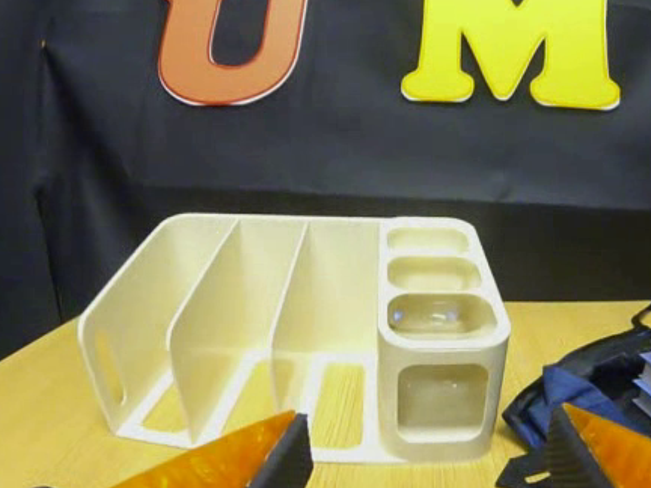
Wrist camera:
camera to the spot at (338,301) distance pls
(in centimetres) approx. 54.1 centimetres
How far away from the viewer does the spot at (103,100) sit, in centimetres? approx. 78.2 centimetres
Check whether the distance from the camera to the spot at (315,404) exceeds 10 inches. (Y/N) Y
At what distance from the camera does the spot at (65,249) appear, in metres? approx. 0.876 metres
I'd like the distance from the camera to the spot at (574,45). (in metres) approx. 0.617 metres
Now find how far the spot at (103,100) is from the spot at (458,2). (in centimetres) approx. 65.2 centimetres
